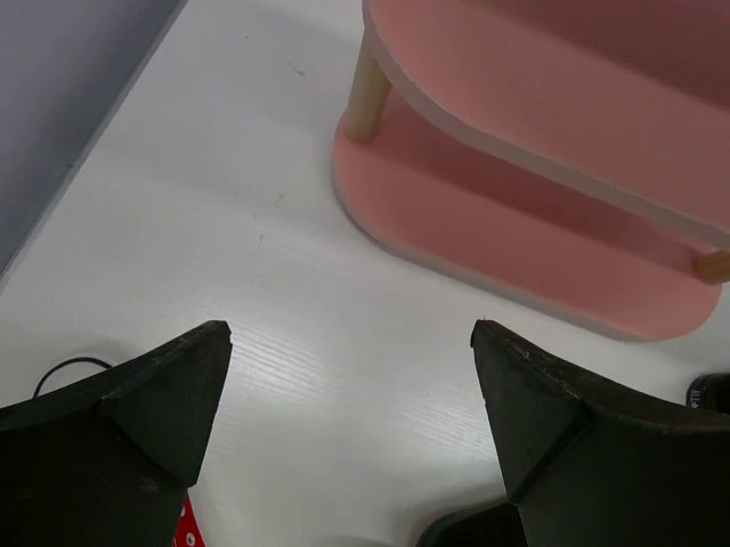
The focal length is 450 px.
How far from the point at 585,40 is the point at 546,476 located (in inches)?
9.89

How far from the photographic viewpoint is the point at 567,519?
0.08 metres

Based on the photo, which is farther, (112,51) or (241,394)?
(112,51)

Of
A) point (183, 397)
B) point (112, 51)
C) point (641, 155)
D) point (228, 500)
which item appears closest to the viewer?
point (183, 397)

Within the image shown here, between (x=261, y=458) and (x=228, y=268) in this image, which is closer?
(x=261, y=458)

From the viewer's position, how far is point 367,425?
0.36 m

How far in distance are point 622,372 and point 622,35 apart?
292 millimetres

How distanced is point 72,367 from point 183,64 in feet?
0.94

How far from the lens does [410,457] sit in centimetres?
35.9

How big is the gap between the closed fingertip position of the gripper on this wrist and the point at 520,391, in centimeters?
6.1

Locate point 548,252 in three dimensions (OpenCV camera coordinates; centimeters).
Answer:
(16.3, -2.5, 40.4)

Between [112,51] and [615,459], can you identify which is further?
[112,51]

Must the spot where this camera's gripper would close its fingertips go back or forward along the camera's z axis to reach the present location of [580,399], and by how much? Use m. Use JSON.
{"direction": "back", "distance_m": 0.069}

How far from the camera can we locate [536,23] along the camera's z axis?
9.62 inches

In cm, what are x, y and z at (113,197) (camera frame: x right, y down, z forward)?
(-21.5, -6.9, 37.3)

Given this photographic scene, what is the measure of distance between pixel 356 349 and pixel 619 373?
0.25 meters

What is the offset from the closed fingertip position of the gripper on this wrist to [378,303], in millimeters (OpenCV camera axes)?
(14, 4, 240)

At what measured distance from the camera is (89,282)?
351 millimetres

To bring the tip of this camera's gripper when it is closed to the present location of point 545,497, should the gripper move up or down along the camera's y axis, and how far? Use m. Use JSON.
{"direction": "down", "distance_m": 0.030}

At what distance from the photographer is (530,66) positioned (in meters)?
0.24

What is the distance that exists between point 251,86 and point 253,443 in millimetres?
324

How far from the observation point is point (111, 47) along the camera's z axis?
15.75 inches

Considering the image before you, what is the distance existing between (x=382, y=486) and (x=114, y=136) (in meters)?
0.37

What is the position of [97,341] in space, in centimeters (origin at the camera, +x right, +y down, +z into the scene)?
(-20.9, 4.7, 34.1)

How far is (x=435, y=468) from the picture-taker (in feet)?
1.18

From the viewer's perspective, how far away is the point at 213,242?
37.8 cm

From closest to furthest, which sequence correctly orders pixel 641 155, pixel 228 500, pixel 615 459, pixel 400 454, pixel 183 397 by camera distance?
pixel 615 459
pixel 183 397
pixel 641 155
pixel 228 500
pixel 400 454
